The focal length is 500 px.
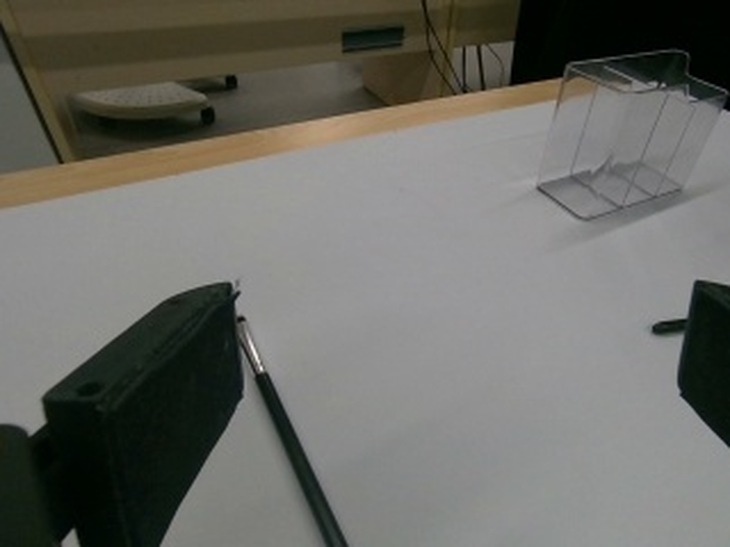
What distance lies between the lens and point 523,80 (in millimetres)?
1489

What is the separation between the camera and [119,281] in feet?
1.020

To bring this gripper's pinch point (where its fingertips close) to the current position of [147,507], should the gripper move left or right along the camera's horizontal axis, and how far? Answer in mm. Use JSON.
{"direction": "left", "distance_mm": 49}

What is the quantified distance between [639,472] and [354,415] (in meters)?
0.134

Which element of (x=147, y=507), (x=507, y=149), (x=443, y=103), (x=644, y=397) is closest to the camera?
(x=147, y=507)

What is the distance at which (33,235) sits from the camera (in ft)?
1.125

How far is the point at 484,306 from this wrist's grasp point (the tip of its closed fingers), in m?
0.192

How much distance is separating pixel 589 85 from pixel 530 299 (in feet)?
0.508

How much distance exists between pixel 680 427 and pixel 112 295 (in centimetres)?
31.7

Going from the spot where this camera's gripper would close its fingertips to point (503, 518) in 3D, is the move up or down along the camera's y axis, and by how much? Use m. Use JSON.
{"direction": "down", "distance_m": 0.094}

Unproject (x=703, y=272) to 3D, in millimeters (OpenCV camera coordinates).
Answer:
(235, -1, 322)

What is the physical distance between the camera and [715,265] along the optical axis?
32.8 centimetres

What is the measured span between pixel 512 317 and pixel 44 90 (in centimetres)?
133.0

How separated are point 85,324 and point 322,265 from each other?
13.6 centimetres

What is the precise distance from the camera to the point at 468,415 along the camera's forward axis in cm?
23.8

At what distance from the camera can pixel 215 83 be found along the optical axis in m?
2.136

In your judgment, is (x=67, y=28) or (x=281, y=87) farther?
(x=281, y=87)

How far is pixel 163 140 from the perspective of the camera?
1738 mm

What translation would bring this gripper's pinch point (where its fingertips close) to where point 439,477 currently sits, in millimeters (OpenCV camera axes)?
(13, 82, 102)

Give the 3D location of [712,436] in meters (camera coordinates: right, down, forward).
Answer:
(0.171, 0.080, 0.227)

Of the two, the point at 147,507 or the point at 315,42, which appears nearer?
the point at 147,507

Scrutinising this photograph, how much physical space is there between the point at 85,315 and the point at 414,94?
5.602 ft

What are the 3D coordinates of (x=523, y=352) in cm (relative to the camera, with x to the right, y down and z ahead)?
(8.8, 4.4, 26.9)

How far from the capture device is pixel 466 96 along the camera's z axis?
0.603 meters

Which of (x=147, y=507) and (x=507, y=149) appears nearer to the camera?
(x=147, y=507)

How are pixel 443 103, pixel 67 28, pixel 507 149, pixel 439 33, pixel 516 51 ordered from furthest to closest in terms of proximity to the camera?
pixel 439 33, pixel 516 51, pixel 67 28, pixel 443 103, pixel 507 149

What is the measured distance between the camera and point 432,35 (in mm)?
1561
